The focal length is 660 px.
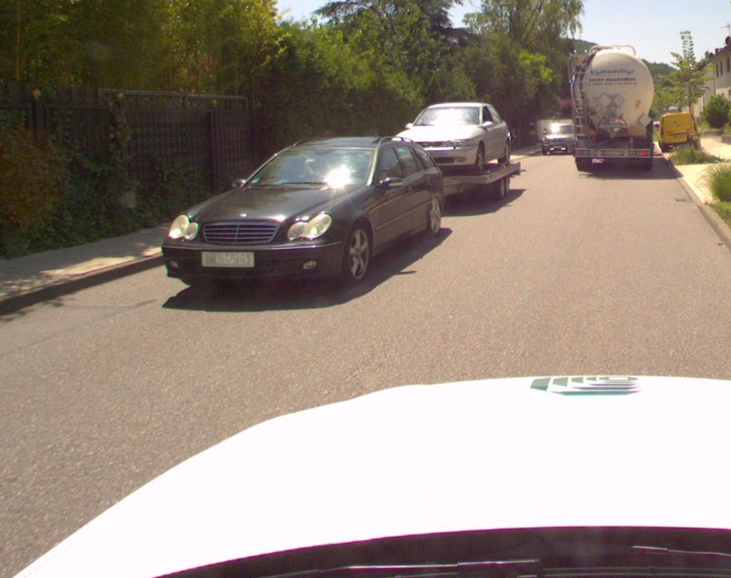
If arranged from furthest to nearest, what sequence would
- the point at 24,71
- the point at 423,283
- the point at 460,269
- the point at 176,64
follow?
the point at 176,64 > the point at 24,71 > the point at 460,269 > the point at 423,283

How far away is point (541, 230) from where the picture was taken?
9.41 meters

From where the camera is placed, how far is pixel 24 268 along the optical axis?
8405mm

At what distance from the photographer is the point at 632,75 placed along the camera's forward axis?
17017mm

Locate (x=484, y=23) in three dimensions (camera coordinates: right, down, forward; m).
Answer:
(8.86, -20.36, 50.00)

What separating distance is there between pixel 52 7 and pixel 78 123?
1519 millimetres

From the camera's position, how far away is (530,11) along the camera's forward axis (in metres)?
51.2

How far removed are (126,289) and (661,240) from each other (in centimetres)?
602

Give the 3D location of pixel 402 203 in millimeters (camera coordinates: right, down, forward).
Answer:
(437, -944, 7952)

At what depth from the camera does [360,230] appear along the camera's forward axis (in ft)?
22.5

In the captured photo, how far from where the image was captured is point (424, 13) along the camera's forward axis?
3703 cm

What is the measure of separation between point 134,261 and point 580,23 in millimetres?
49359

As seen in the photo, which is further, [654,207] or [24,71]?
[654,207]

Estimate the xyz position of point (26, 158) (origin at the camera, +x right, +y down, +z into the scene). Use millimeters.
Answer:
(-3872, -1638, 9403)

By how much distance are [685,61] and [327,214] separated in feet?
65.2

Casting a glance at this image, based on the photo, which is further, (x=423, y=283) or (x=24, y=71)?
(x=24, y=71)

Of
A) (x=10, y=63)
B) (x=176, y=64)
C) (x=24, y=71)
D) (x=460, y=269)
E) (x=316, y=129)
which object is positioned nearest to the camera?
(x=460, y=269)

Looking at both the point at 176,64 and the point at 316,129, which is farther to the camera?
the point at 316,129

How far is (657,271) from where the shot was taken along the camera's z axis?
6.49 m

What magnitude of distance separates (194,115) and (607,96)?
10.9 meters

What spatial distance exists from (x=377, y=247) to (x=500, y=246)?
1.86 m

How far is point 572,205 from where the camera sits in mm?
11879

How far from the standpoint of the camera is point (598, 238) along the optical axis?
855 cm
